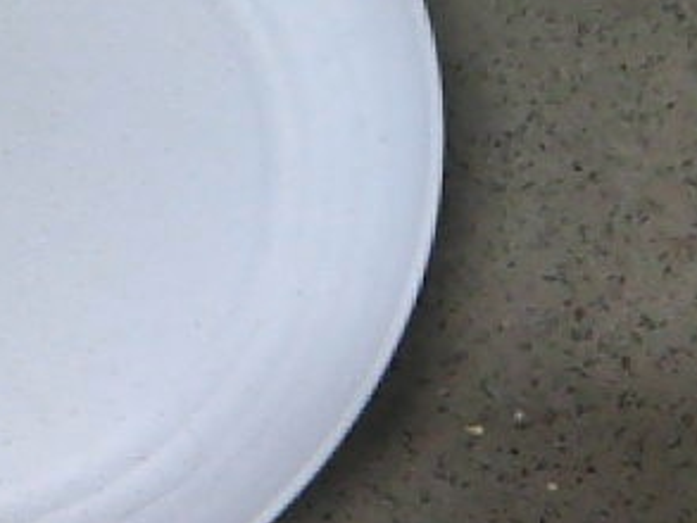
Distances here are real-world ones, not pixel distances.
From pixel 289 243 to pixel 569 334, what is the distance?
0.066 meters

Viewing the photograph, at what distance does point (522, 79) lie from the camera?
0.917 ft

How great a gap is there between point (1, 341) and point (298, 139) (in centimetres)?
7.8

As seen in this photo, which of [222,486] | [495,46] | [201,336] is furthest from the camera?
[495,46]

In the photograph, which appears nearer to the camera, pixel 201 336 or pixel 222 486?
pixel 222 486

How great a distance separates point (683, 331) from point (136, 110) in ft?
0.441

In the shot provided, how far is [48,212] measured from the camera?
0.880ft

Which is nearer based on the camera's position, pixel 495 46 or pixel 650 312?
pixel 650 312

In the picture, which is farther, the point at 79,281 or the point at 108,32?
the point at 108,32

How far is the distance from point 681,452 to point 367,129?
0.099 m

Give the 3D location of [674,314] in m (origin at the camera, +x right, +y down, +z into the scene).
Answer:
(0.074, 0.012, 0.261)

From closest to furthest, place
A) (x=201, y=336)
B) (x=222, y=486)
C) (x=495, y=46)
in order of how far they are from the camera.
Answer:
1. (x=222, y=486)
2. (x=201, y=336)
3. (x=495, y=46)

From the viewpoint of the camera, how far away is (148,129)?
0.274 metres

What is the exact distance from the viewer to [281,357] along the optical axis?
0.248m

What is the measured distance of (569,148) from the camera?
0.274 m

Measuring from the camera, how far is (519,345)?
25.9cm

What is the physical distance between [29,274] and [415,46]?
98mm

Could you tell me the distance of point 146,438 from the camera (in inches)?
9.80

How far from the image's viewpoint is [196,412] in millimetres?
249

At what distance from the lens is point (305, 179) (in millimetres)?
265

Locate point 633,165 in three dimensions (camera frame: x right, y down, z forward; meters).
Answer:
(0.067, -0.022, 0.272)

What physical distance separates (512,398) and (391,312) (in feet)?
0.136

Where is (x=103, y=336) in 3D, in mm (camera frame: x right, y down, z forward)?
(-53, 16, 258)
